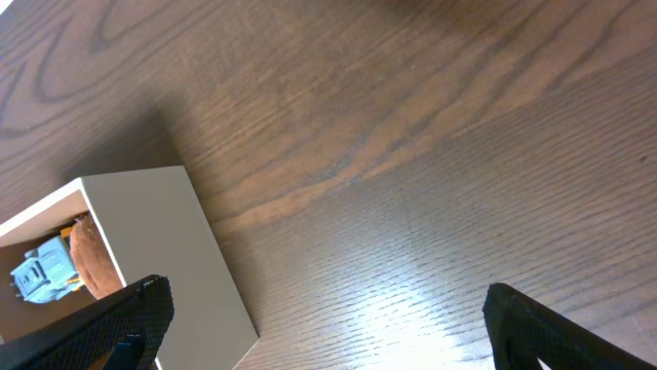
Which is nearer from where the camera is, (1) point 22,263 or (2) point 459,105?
(2) point 459,105

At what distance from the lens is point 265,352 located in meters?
0.32

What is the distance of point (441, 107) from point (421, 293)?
0.15 meters

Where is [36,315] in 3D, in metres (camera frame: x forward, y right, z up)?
(0.322, -0.282, -0.128)

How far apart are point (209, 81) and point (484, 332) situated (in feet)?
1.03

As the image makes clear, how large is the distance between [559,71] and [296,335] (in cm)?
29.9

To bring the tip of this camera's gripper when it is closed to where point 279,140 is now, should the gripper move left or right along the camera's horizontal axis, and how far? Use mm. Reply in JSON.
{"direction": "left", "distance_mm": 40}

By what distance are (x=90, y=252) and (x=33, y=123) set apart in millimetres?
246

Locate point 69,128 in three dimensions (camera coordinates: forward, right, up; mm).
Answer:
(369, -286, 61)

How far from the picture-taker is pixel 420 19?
244 millimetres

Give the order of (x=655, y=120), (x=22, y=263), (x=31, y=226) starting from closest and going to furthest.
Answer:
(x=655, y=120) < (x=31, y=226) < (x=22, y=263)

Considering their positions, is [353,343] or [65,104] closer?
[353,343]

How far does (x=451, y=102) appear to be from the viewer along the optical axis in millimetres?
245

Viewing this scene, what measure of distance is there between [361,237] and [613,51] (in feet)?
0.70

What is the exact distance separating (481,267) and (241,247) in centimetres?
20.9

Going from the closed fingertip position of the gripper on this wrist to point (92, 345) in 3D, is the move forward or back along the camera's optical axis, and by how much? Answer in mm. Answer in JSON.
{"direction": "back", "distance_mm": 28}

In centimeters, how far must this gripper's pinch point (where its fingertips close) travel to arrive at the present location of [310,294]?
21.6

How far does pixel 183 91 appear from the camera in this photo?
316 millimetres

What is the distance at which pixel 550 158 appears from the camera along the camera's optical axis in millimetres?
229

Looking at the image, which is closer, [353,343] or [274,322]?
[353,343]

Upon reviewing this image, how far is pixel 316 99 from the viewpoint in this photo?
0.28 meters

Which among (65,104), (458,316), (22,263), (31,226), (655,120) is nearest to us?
(655,120)

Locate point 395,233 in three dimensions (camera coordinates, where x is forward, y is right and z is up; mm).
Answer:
(270, 57, -41)

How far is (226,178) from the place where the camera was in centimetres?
31.3

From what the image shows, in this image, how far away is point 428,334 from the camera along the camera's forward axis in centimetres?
27.1

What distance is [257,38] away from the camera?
28.6 cm

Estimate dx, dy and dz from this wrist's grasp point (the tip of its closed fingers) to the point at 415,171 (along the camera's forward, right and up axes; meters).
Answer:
(0.164, 0.070, 0.045)
